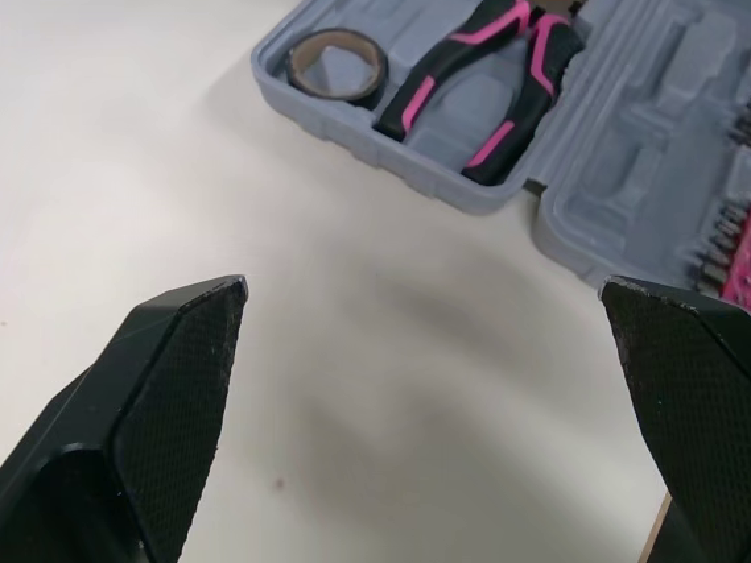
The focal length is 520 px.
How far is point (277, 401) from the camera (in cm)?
16.7
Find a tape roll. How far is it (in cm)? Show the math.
Pixel: (305, 53)
Edges: (289, 54), (387, 75)
Size in pixels = sqrt((387 - 289)^2 + (75 - 54)^2) = 100 px
True size: about 4.3 cm
Distance from the camera = focal length * true size / size in pixels = 520 * 4.3 / 100 = 22.4 cm
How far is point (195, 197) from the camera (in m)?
0.20
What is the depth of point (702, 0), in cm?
25.5
